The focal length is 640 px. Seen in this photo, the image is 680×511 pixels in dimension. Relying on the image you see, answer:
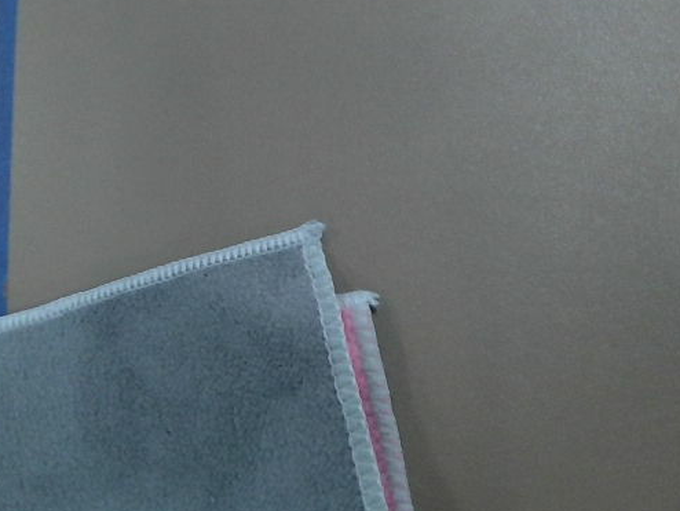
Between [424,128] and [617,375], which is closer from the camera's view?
[617,375]

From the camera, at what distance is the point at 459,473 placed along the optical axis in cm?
18.3

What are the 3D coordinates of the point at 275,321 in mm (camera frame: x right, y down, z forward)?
(-20, 21, 202)

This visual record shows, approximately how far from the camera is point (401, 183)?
8.00 inches

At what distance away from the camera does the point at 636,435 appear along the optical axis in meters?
0.175

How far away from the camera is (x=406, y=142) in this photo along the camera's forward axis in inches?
8.09

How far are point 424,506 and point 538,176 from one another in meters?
0.104

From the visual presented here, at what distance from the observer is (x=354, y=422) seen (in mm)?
189

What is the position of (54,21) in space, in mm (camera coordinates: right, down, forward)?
(-110, -90, 246)

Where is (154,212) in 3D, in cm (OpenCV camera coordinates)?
(-6.4, -1.5, 22.1)

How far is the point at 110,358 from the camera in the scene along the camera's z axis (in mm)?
213

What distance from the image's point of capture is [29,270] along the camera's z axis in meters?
0.227

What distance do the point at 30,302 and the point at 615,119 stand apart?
204mm

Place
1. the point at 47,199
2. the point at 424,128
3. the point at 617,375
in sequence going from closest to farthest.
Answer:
the point at 617,375, the point at 424,128, the point at 47,199

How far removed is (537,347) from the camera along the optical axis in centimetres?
18.5

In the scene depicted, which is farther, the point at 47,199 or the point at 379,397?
the point at 47,199

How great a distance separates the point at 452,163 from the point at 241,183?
0.231 feet

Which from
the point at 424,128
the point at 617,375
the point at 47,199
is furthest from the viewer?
the point at 47,199

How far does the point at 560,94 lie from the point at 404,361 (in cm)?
9.5

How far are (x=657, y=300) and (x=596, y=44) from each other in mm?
80

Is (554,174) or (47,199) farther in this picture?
(47,199)

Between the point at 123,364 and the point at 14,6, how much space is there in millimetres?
151

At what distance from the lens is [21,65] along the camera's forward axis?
24.6cm
